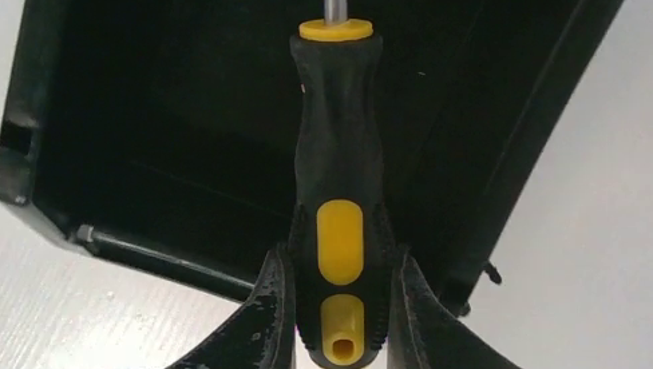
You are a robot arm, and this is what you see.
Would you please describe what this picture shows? A black and yellow screwdriver is held between dark gripper fingers above a black open-top container on a pale surface.
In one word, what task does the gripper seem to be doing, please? Gripping
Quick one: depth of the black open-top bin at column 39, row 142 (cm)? 15.5 centimeters
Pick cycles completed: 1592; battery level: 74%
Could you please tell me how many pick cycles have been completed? 1592 pick cycles
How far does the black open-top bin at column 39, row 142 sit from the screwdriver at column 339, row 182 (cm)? 8.7 centimeters
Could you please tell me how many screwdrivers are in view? There is one screwdriver in view.
